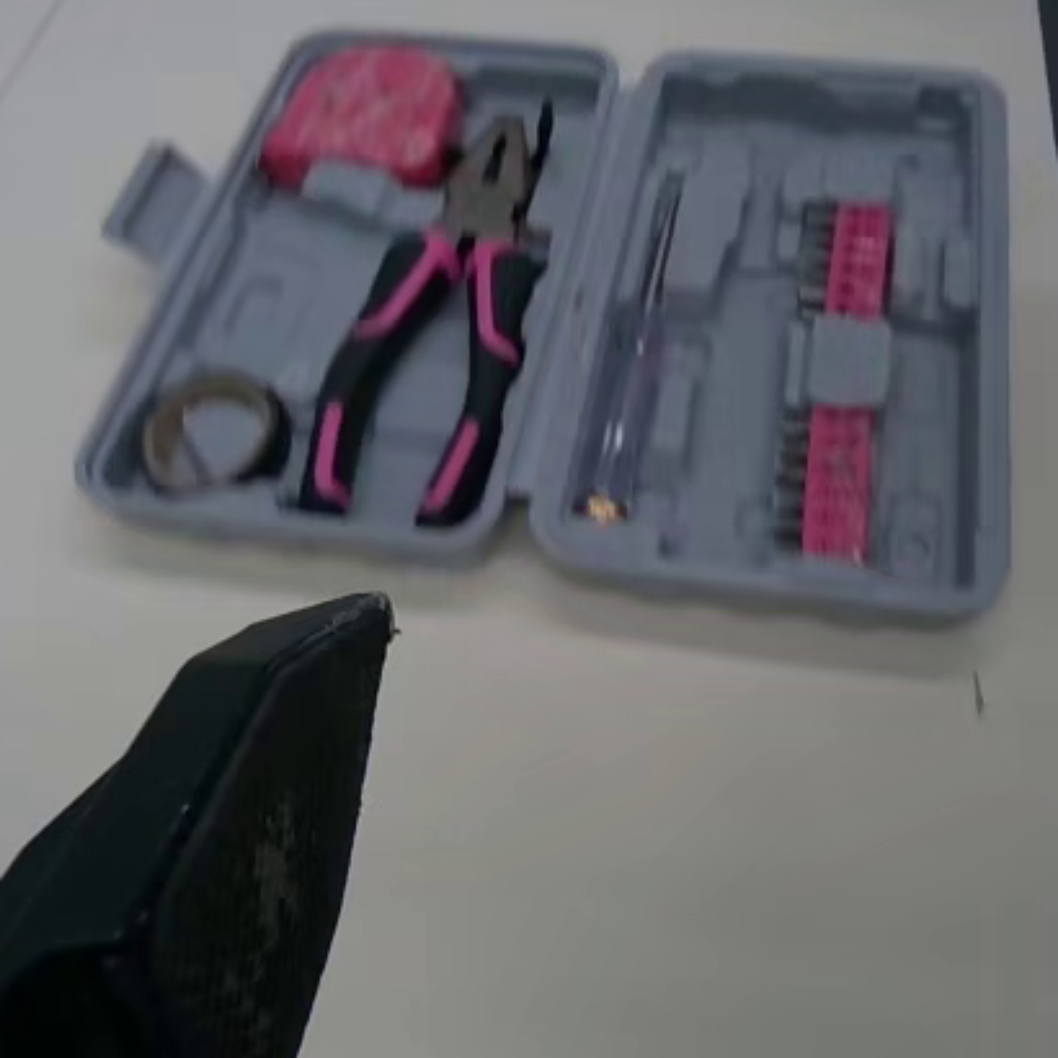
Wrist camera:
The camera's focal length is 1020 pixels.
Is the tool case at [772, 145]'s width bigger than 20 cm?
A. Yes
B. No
A. Yes
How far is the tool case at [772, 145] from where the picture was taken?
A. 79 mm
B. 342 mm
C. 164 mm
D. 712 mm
B. 342 mm
